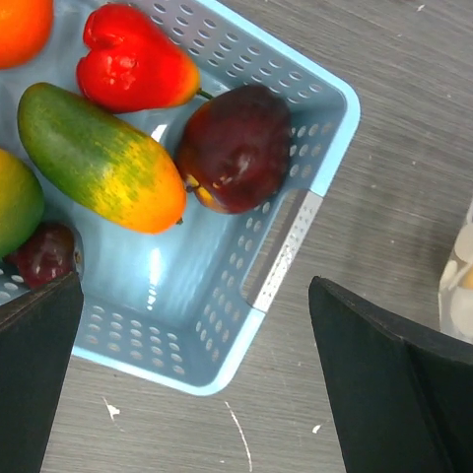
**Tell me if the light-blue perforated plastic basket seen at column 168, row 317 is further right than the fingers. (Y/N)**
N

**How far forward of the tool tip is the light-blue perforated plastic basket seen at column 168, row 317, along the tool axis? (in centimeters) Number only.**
6.8

